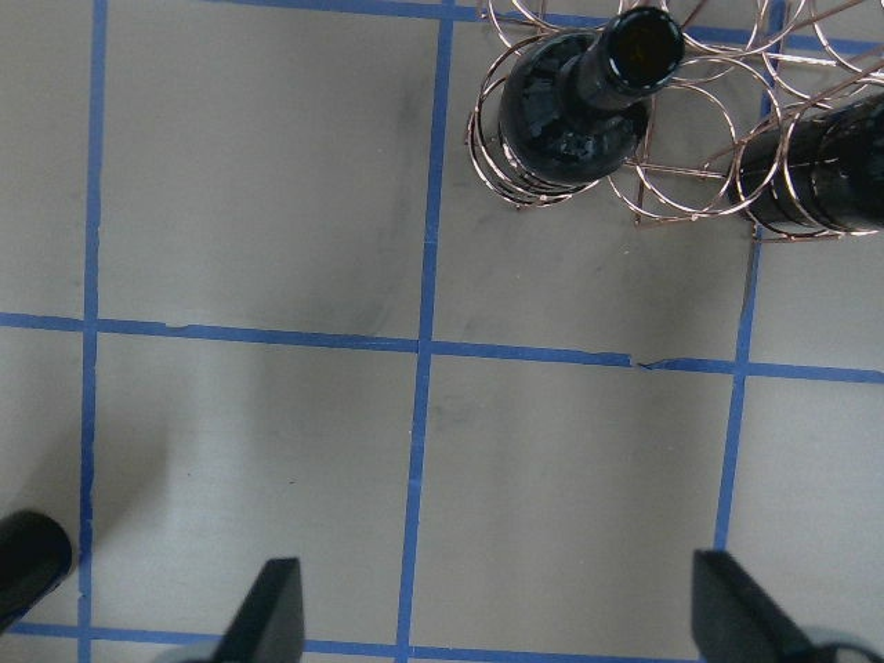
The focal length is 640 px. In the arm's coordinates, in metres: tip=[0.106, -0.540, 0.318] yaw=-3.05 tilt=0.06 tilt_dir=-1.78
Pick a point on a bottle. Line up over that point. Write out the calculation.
Bottle: pixel (575, 107)
Where the gripper would land: (456, 393)
Error right in the picture ~ 0.049 m
Error up in the picture ~ 0.150 m
Picture right, in the arm's axes = (cos(yaw), sin(yaw)) = (cos(-3.05), sin(-3.05)) = (-0.996, -0.091)
Picture up, in the arm's axes = (-sin(yaw), cos(yaw)) = (0.091, -0.996)
Move = error right * picture right + error up * picture up = 0.049 * (-0.996, -0.091) + 0.150 * (0.091, -0.996) = (-0.035, -0.154) m
New position = tip + move = (0.106, -0.540) + (-0.035, -0.154) = (0.071, -0.694) m
Distance to move = sqrt((-0.035)**2 + (-0.154)**2) = 0.158 m
Already lined up (within 0.02 m)? 0.158 >= 0.02, so no
